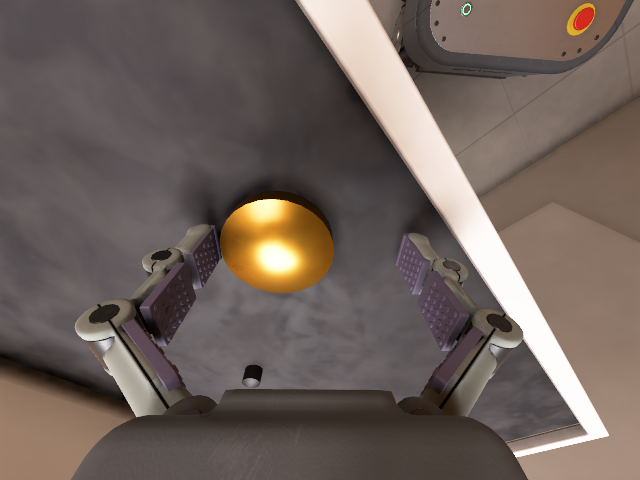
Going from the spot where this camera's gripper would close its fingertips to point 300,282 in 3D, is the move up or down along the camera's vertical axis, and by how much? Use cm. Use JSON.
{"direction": "down", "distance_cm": 2.2}

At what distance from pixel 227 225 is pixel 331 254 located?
0.058 meters

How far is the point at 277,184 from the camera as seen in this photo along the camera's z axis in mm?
125

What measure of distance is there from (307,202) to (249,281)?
59 mm

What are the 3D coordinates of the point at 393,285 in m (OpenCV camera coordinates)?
(0.051, 0.032, 0.163)

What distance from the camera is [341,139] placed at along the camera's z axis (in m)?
0.113

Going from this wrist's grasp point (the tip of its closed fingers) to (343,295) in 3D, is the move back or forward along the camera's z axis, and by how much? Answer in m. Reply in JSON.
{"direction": "forward", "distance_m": 0.028}

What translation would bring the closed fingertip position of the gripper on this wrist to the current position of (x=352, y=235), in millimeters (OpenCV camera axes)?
(25, -5, 2)

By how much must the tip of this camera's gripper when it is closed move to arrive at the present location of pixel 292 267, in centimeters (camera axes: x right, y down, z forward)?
(-1.0, 1.2, -1.2)

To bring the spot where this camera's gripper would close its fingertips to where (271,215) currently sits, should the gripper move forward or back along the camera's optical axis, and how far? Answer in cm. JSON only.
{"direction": "back", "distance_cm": 2.3}

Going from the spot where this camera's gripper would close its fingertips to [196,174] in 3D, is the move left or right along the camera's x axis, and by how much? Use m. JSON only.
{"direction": "left", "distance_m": 0.059}

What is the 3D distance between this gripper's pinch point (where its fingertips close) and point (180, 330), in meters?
0.136

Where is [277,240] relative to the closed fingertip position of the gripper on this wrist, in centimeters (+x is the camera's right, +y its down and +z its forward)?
(-1.6, -0.3, -2.1)

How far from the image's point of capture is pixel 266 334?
0.191 meters

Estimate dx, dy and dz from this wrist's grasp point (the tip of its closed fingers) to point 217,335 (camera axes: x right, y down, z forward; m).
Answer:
(-0.078, 0.075, 0.052)

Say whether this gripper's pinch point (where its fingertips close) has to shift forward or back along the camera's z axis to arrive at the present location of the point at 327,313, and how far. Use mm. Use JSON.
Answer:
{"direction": "forward", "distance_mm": 38}

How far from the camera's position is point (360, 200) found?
0.130 m

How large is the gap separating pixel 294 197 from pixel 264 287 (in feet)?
0.191

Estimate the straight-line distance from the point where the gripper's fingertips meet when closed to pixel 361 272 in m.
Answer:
0.042

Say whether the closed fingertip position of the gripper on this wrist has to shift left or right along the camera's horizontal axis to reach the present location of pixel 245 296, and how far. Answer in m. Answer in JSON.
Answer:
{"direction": "left", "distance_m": 0.048}
